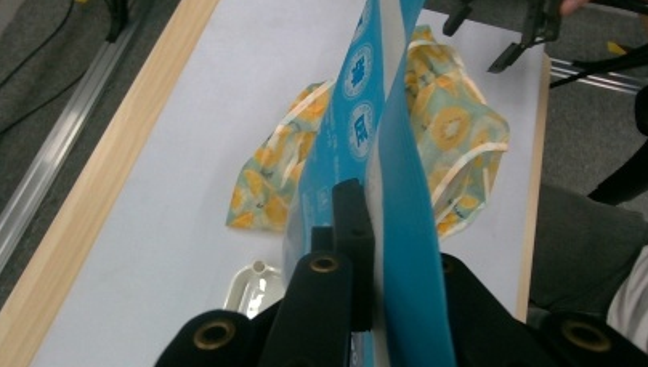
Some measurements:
Prompt: Estimate depth: the surface at 85,278.
Response: approx. 399 mm

Prompt: does the surface at 90,26 exceed 2000 mm in distance from the camera
Response: nope

Prompt: Which one is less deep in the scene, the surface at 15,60 or the surface at 488,140?
Response: the surface at 488,140

Prompt: How far off is the surface at 135,228 from whoever took this picture?
Response: approx. 419 mm

Prompt: Give me the depth of the surface at 167,241.
Response: approx. 416 mm

Prompt: What is the distance between the surface at 135,228 and the surface at 488,140, measured point to point?
Response: approx. 416 mm

Prompt: how far the surface at 85,278 from the surface at 141,58
Response: approx. 1076 mm

